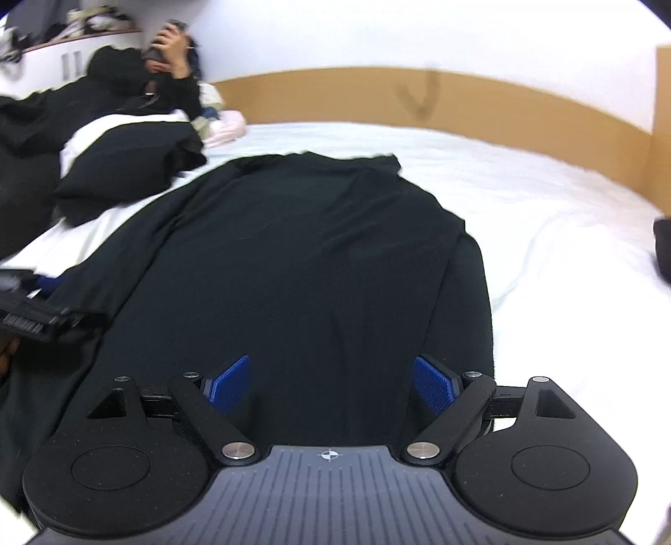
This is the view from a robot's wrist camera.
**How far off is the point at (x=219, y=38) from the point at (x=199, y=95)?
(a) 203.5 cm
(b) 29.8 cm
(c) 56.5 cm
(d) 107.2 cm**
b

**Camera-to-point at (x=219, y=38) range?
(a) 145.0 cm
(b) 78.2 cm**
b

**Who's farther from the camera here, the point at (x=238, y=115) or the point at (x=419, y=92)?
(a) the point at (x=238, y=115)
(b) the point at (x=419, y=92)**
a

